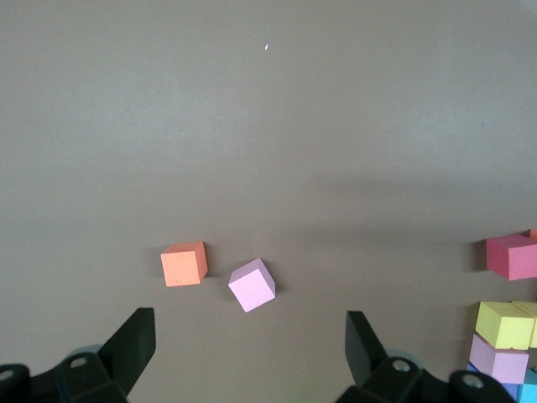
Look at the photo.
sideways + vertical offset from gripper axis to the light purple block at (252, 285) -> 0.8 inches to the left, then 4.3 inches down
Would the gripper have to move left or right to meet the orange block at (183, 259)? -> left
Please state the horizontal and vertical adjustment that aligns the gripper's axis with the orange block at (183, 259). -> 5.5 inches to the left, then 2.5 inches down
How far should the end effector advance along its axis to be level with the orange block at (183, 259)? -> 15.1 inches
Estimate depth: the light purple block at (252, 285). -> 22.0 inches
